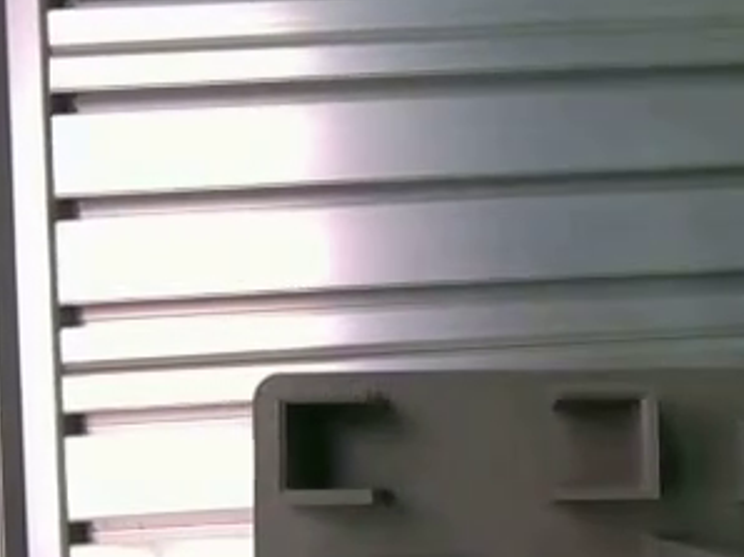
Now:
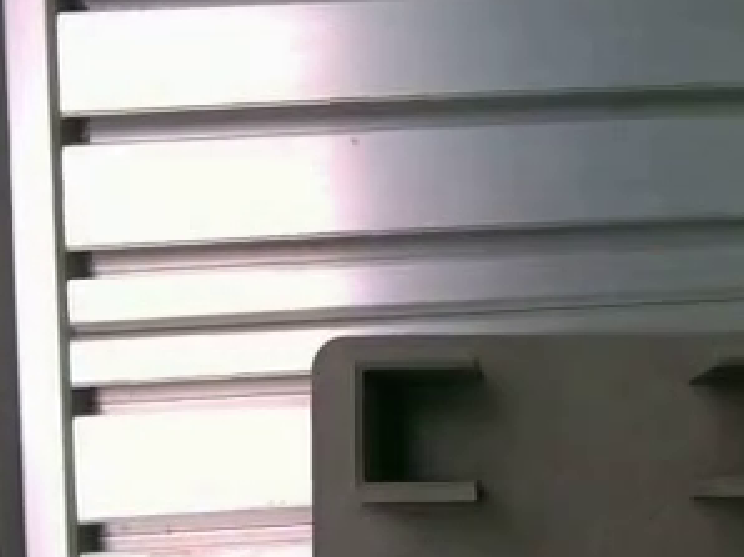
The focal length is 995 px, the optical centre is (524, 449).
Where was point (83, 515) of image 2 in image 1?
[73, 516]
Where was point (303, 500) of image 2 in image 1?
[247, 503]
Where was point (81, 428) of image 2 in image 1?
[71, 446]
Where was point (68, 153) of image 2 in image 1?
[61, 227]
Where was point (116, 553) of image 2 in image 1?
[99, 545]
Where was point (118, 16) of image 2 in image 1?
[102, 117]
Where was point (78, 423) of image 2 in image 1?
[69, 442]
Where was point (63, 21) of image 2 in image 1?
[57, 121]
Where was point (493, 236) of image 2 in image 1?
[398, 292]
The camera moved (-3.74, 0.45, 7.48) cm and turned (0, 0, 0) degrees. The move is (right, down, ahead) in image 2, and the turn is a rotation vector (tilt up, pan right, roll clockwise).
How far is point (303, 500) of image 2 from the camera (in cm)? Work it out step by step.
In image 1: (247, 503)
Lens distortion: small
Without the rotation = (247, 503) rotated by (0, 0, 0) degrees = (247, 503)
Parallax in x = 247 - 303 = -56 px
Pixels from centre = 247 - 524 = -277 px
Depth = (focal length × move right - pixels from centre × move ahead) / parallax = (995 × (-3.74) - (-277) × 7.48) / (-56) = (-3721.3 - (-2071.96)) / (-56) = -1649.34 / (-56) = 29.5 cm
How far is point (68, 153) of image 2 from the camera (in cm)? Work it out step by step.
In image 1: (61, 227)
Lens distortion: small
Without the rotation = (61, 227) rotated by (0, 0, 0) degrees = (61, 227)
Parallax in y = 227 - 153 = 74 px
Pixels from centre = 227 - 449 = -222 px
Depth = (focal length × move down - pixels from centre × move ahead) / parallax = (995 × 0.45 - (-222) × 7.48) / 74 = (447.75 - (-1660.56)) / 74 = 2108.31 / 74 = 28.5 cm
